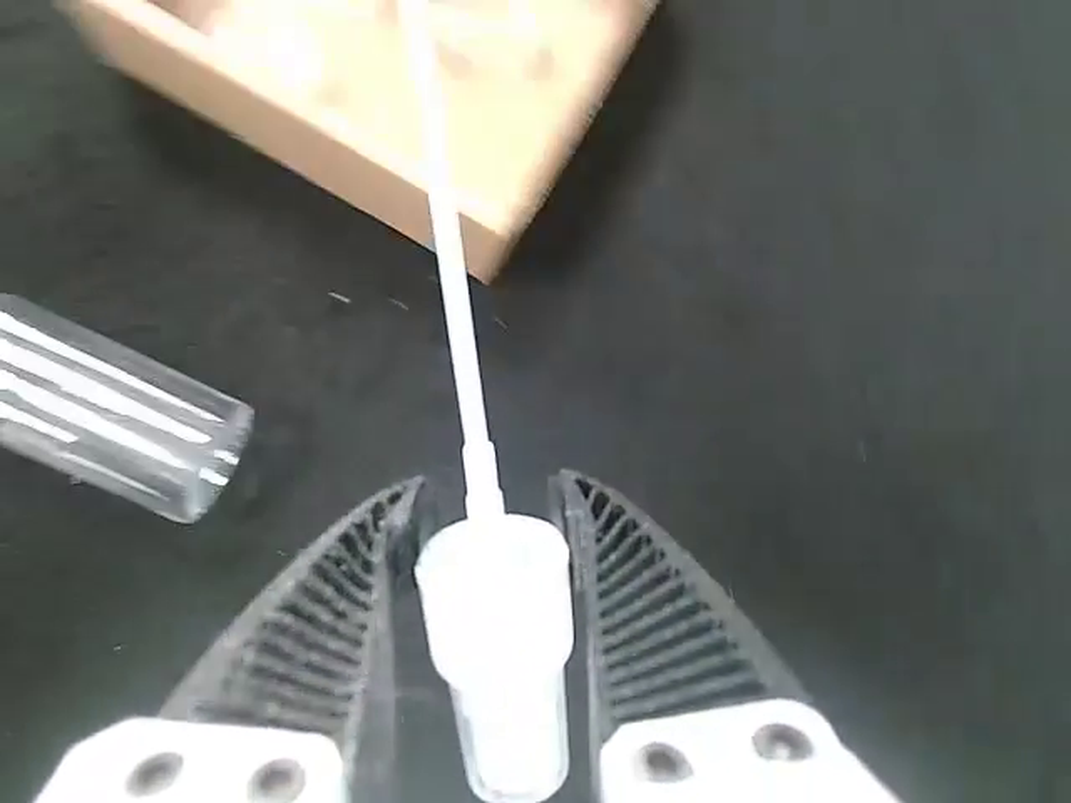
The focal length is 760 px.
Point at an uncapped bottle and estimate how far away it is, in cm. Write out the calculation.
Position in the image: (109, 420)
Edges: (73, 476), (133, 350)
Span in the image = √((133 - 73)² + (476 - 350)²) = 140 px
True span ≈ 4.3 cm
Distance from the camera = focal length × true span / span in the image = 760 × 4.3 / 140 = 23.3 cm
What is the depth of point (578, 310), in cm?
28.8
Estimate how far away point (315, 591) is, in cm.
10.2
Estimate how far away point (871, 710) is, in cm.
28.1
